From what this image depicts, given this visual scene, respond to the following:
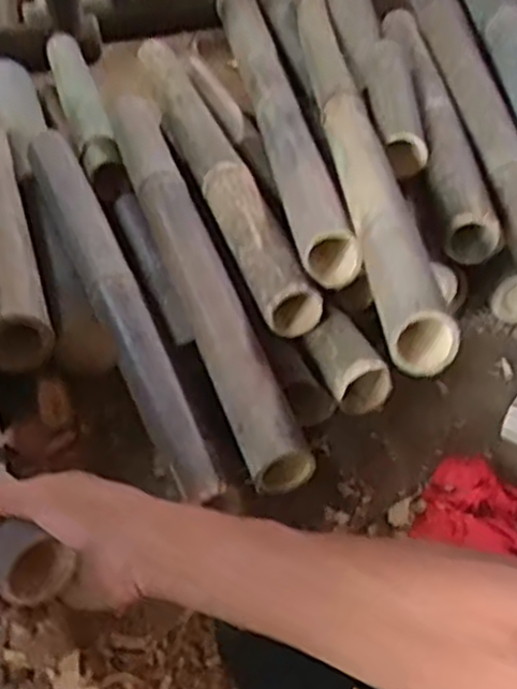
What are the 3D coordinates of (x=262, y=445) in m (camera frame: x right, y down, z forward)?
(0.004, 0.086, 0.671)

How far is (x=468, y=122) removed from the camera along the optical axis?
995 millimetres

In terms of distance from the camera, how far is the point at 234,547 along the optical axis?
0.452 metres

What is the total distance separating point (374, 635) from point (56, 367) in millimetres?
592

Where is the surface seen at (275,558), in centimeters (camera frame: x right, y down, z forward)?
(0.9, 11.9, 44.0)

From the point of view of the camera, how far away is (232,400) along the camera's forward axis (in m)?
0.719

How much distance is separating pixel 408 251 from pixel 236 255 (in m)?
0.276

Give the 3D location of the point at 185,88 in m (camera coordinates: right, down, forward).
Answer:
(-0.094, -0.330, 1.135)

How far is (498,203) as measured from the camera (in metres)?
0.859

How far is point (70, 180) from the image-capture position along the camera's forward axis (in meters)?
1.034

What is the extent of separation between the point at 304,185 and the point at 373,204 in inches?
4.98

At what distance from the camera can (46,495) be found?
1.604ft

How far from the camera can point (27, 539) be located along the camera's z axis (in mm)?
485

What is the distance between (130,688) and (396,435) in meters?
0.371

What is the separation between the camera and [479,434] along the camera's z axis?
2.817 feet

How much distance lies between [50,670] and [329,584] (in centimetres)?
35.9

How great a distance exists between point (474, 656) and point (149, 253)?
66.1 cm

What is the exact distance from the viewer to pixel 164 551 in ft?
1.527

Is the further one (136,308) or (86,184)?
(86,184)
